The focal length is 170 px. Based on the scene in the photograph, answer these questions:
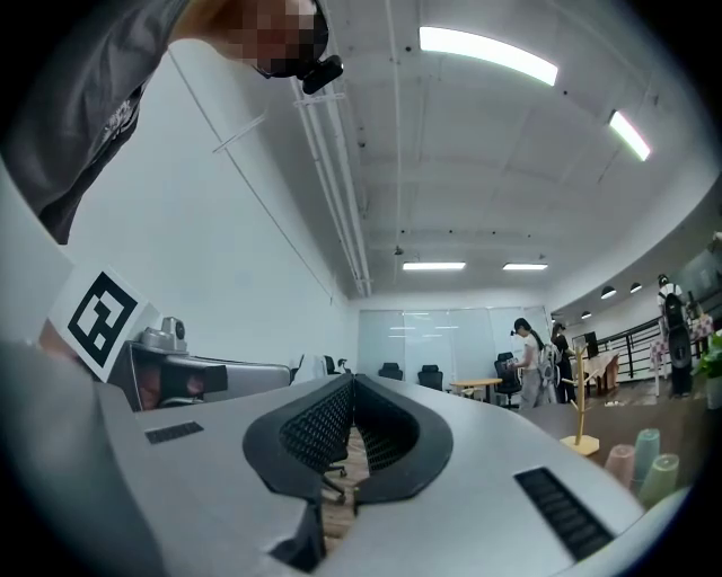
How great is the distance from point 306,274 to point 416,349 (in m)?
2.858

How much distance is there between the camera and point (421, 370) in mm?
3327

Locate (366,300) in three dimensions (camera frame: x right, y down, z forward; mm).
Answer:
(193, 261, 4214)

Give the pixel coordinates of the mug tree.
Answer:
(580, 408)

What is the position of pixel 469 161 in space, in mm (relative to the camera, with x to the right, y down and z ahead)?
(1658, -1910, 1911)

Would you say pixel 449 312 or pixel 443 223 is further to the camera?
pixel 449 312

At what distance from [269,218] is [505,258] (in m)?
5.123

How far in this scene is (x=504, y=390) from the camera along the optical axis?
7.943 ft

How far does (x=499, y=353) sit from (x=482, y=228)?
9.301 feet

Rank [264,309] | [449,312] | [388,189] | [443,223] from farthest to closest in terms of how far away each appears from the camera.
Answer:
[449,312] → [443,223] → [388,189] → [264,309]

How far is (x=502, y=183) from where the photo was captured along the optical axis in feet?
6.756

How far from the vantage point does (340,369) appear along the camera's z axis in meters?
3.237

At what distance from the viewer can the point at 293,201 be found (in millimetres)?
1783

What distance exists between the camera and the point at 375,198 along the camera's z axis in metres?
2.808

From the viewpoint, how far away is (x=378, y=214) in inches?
123.50

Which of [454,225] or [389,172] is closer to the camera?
[389,172]

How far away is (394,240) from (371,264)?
3.426ft

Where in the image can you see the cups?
(643, 456)

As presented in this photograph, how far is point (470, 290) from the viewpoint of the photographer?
12.743ft
